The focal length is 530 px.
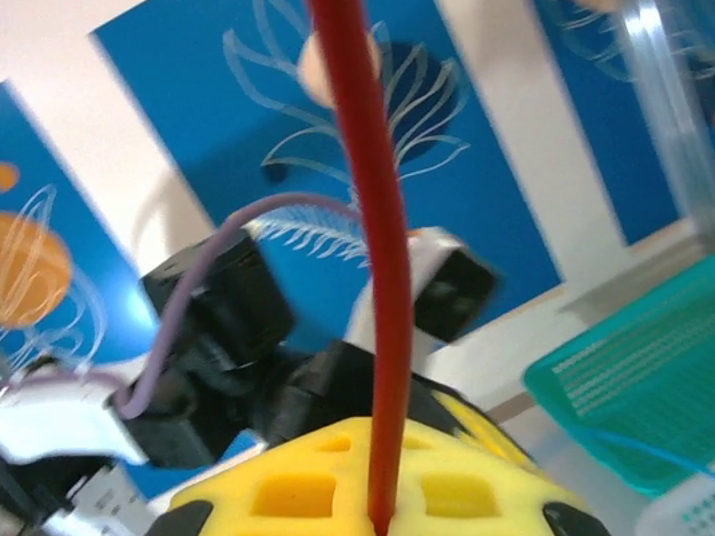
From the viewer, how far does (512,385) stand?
0.841m

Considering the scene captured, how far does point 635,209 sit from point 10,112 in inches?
34.42

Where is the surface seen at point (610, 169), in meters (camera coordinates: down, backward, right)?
(-0.145, -0.756, 0.371)

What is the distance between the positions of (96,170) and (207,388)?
0.523 m

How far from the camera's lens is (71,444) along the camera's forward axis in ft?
1.132

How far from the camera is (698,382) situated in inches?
25.96

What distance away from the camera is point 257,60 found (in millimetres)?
673

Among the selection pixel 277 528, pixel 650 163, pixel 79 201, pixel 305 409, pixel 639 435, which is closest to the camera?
pixel 277 528

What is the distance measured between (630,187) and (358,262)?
419 mm

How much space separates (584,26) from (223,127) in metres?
0.507

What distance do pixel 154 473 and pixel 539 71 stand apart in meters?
0.809

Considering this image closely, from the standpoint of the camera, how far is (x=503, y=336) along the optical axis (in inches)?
32.06

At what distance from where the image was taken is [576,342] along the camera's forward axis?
2.271 ft

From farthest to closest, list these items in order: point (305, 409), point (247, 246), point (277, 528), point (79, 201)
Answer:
point (79, 201) > point (247, 246) > point (305, 409) > point (277, 528)

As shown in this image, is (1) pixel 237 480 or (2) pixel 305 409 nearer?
(1) pixel 237 480

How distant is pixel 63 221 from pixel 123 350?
0.199 metres

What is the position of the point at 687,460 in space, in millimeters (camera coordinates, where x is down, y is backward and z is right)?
(211, -566, 362)

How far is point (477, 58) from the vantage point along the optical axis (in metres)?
0.698

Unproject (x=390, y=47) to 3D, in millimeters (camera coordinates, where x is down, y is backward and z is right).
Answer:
(-292, -686, 44)

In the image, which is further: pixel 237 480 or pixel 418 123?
pixel 418 123

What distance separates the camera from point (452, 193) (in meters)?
0.745

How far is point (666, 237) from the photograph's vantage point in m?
0.793

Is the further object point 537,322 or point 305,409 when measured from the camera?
point 537,322
